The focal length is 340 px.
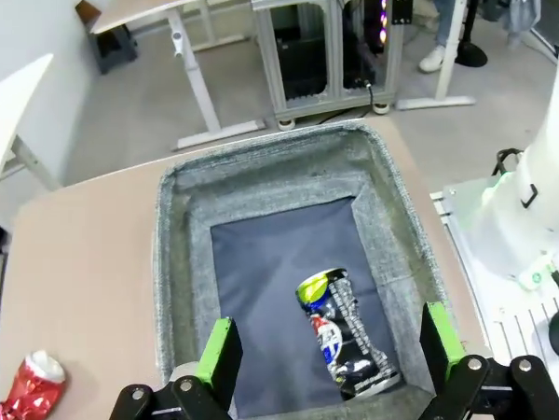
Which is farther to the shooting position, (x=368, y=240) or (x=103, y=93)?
(x=103, y=93)

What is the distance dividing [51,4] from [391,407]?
119.13 inches

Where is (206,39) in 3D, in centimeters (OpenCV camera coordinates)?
(-54.9, -127.9, 227.2)

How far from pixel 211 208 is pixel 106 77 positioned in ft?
8.456

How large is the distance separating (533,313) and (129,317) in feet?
1.853

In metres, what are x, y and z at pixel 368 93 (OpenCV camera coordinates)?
(0.435, -0.577, 1.559)

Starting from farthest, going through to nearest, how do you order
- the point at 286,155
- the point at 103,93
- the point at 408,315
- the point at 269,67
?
1. the point at 103,93
2. the point at 269,67
3. the point at 286,155
4. the point at 408,315

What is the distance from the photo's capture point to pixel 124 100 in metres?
2.064

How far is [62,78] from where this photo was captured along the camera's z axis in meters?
1.927

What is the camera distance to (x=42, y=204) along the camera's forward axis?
0.438 metres

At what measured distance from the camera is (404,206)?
0.892 ft

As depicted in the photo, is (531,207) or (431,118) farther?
(431,118)

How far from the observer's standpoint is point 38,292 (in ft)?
1.175

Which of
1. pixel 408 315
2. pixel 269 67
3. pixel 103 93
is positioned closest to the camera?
pixel 408 315

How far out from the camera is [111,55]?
2322mm

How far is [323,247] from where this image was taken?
33.6 cm

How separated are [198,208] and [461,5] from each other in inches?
58.58

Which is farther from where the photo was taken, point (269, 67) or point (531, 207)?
point (269, 67)

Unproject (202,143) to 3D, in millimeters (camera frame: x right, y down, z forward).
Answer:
(-397, -347, 1690)

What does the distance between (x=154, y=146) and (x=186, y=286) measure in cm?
162.3

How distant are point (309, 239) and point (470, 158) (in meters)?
1.450

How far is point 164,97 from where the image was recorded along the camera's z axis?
200.1 centimetres

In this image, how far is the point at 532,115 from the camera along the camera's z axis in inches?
62.31
